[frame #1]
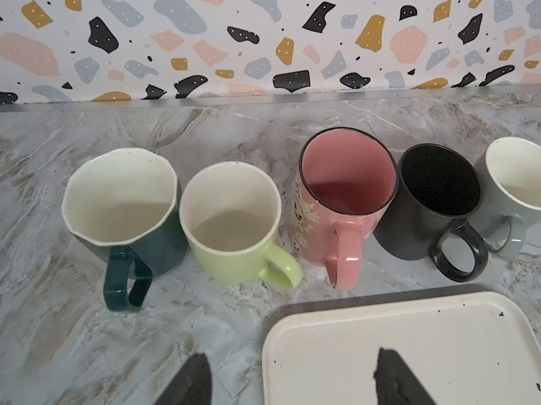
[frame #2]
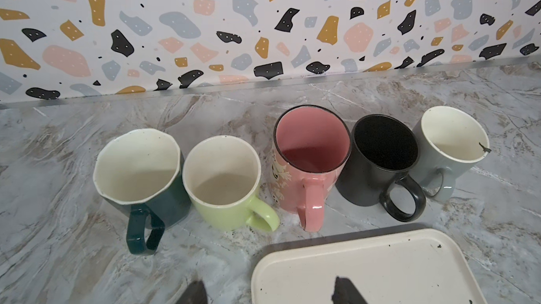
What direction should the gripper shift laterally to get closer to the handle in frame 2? Left
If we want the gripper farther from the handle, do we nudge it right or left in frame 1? Left
